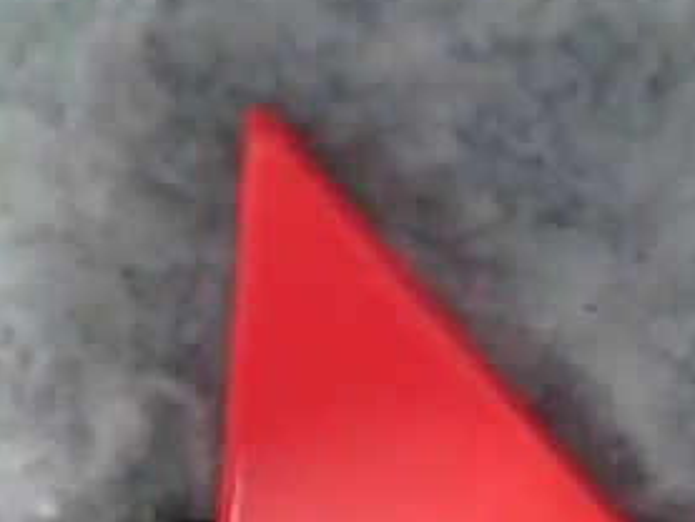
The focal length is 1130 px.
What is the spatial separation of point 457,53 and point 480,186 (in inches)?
0.43

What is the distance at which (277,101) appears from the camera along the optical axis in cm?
9.0

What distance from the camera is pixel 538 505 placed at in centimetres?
10.2

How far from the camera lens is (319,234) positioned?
9.0 cm

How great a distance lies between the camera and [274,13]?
87mm

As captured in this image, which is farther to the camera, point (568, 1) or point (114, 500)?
point (114, 500)

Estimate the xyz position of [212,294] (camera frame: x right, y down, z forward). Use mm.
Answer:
(-12, 3, 97)

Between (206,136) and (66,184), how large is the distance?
0.012m

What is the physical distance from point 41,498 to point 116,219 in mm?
31

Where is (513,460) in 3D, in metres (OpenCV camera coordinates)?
(0.015, 0.018, 0.100)

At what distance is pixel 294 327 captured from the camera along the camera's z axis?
3.67 inches

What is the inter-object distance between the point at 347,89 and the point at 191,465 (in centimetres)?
3.9

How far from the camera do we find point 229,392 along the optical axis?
0.096m

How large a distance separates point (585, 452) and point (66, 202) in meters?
0.053

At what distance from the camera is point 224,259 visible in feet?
0.314

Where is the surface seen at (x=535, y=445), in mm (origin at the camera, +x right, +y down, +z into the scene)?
(17, 16, 100)

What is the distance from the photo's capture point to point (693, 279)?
9.7 cm

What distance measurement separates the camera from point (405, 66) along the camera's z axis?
89mm
